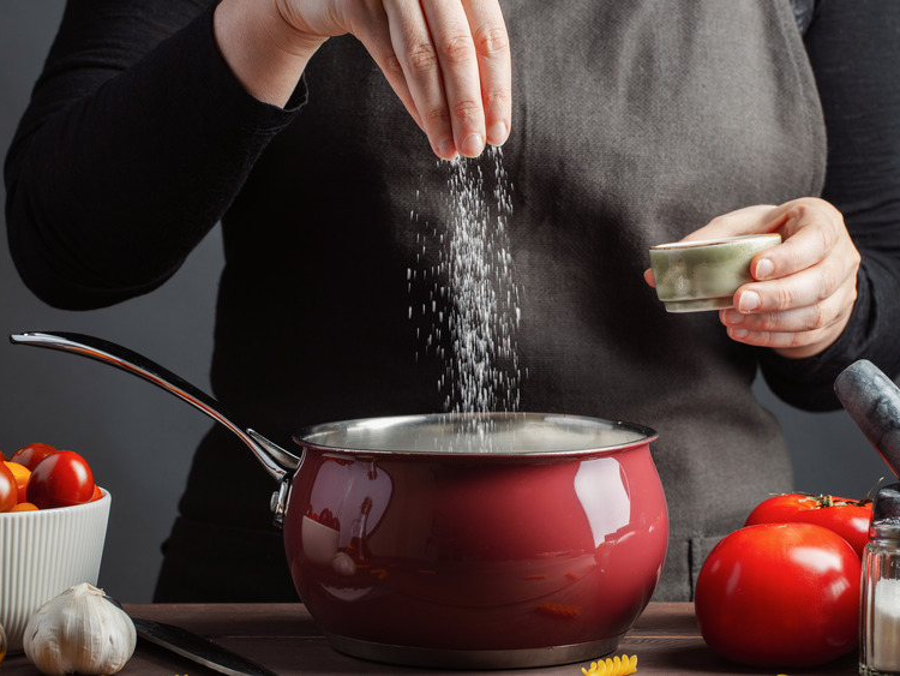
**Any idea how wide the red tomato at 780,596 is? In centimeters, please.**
8.0 cm

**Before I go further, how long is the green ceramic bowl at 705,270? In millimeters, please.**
76 mm

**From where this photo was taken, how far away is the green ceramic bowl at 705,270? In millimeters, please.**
1057 mm

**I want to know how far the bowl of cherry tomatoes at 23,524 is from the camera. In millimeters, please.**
878 mm

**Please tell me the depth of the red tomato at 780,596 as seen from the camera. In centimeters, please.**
86.7 cm

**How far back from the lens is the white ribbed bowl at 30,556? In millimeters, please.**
884 mm

